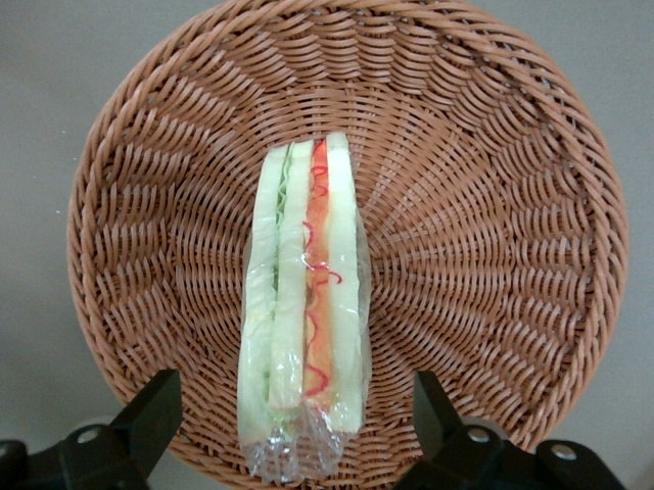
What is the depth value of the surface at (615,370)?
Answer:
0.269 m.
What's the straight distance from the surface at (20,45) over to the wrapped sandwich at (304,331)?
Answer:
0.252 m.
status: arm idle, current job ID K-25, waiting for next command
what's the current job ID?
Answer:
K-25
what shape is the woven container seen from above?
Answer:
It's round.
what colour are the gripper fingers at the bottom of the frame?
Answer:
The gripper fingers are black.
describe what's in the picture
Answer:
A plastic-wrapped sandwich with white bread, a green leafy filling and an orange filling with red sauce lies in a round brown wicker basket on a grey surface, with two black gripper fingers at the bottom edge.
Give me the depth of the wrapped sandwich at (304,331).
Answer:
0.157 m.
